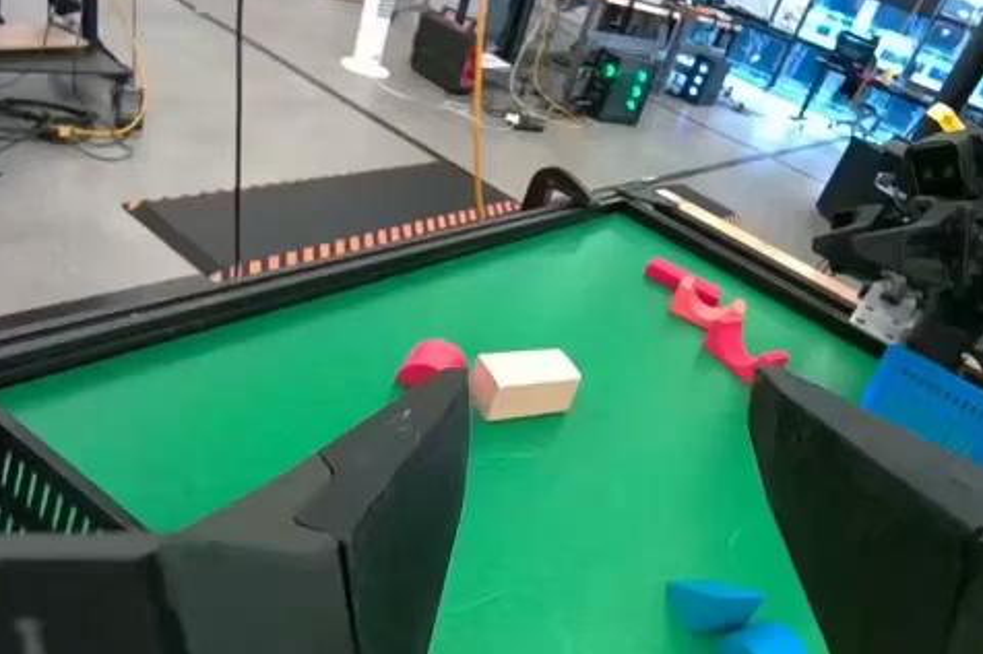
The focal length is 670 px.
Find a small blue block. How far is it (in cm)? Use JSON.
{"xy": [715, 605], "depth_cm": 30.5}
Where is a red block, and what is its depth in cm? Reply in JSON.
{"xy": [434, 347], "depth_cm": 40.1}
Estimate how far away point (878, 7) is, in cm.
482.6
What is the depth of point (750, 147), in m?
5.223
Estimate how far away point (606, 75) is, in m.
4.691
